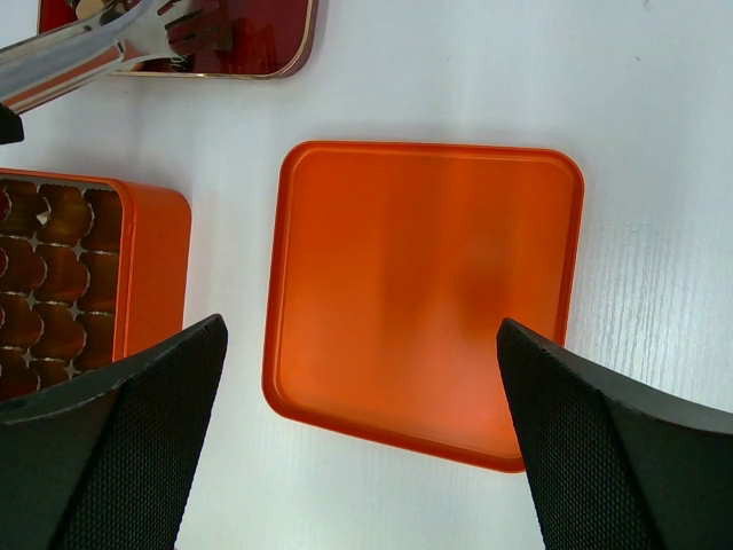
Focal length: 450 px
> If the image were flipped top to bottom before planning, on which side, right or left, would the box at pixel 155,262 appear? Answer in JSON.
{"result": "left"}
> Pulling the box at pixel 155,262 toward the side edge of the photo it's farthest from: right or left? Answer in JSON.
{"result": "right"}
